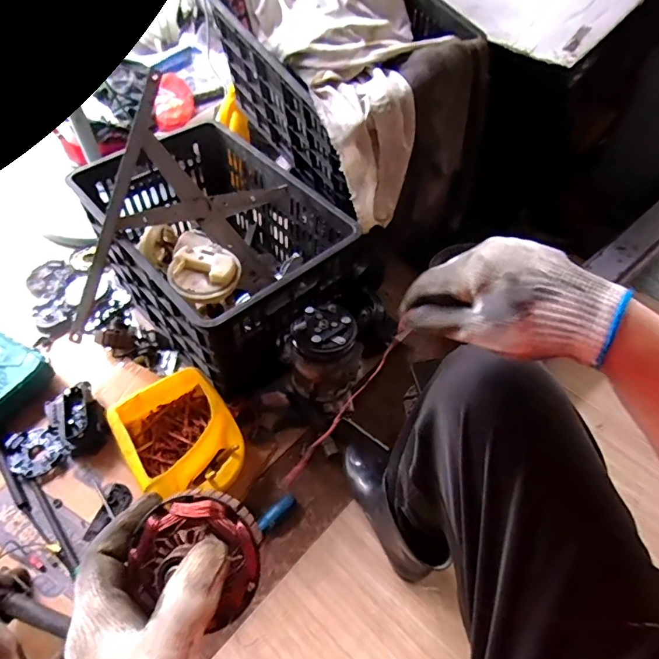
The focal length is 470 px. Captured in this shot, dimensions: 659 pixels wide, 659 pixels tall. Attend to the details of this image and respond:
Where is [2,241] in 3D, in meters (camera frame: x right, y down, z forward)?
(-0.838, -0.227, 1.202)

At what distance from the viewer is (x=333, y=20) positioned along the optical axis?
0.844 meters

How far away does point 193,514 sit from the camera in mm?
270

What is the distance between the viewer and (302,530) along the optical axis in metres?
0.799

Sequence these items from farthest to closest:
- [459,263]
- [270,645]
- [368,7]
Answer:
[368,7], [270,645], [459,263]

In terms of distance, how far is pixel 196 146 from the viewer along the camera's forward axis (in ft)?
3.507

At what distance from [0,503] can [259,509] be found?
441 mm

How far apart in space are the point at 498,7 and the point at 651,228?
0.589 m

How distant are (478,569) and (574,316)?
0.783ft

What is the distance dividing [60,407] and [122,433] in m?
0.156

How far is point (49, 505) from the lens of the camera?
2.633ft

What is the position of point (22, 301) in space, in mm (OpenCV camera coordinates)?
(-698, -63, 1066)

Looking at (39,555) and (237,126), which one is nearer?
(39,555)

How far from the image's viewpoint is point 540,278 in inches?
11.86

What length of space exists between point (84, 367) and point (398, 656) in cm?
77.2

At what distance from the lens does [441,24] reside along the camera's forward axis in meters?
0.891

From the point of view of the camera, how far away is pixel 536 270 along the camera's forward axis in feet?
1.002

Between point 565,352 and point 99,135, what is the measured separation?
1.322 meters

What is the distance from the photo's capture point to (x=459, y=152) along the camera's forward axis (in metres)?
0.952

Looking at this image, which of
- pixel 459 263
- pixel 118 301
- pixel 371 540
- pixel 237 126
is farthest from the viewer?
pixel 237 126

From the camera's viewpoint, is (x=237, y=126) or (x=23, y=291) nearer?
(x=23, y=291)

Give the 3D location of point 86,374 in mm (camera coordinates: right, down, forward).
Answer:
(-489, 91, 944)

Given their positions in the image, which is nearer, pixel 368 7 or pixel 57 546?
pixel 57 546
